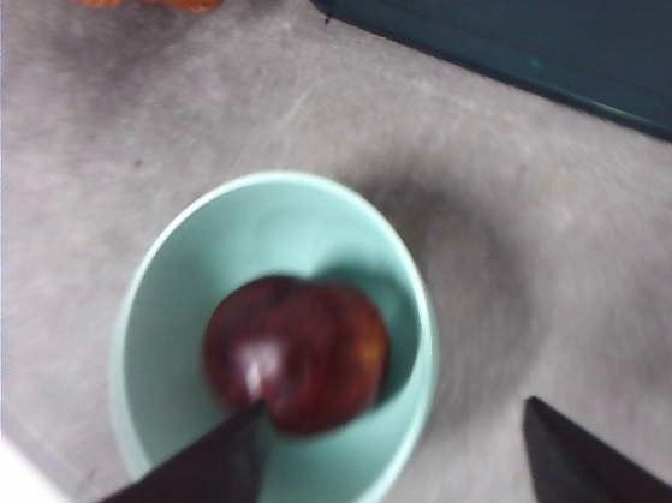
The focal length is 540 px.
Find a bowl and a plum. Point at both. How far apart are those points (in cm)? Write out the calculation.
Bowl: at (155, 312), depth: about 20.1 cm
Plum: at (296, 352), depth: about 17.2 cm
Offset across the image: about 5.8 cm
Depth offset = 20.1 - 17.2 = 2.9 cm
Total distance = sqrt(offset across the image^2 + depth offset^2) = sqrt(5.8^2 + 2.9^2) = 6.5 cm
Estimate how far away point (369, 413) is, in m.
0.207
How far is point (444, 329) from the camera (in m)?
0.214
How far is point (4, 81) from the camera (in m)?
0.331
